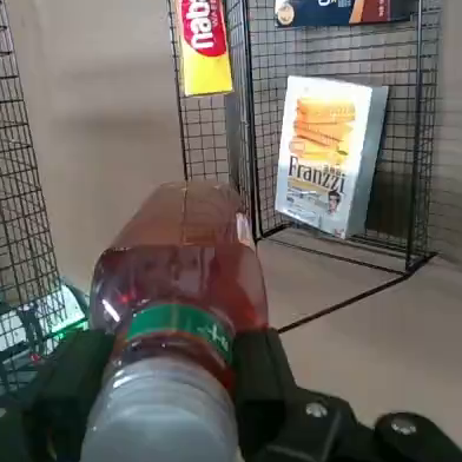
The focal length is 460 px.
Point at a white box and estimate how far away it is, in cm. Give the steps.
Location: (330, 153)
Edge pixels: (317, 230), (338, 80)
Size in pixels = sqrt((338 - 317)^2 + (230 - 80)^2) = 151 px
Actual size: about 16.0 cm
Distance from the camera = focal length * actual size / size in pixels = 460 * 16.0 / 151 = 48.7 cm
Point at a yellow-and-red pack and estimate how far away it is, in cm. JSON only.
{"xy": [200, 6], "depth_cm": 32.3}
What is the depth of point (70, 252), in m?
1.15
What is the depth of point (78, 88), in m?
0.91
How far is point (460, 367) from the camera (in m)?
0.47
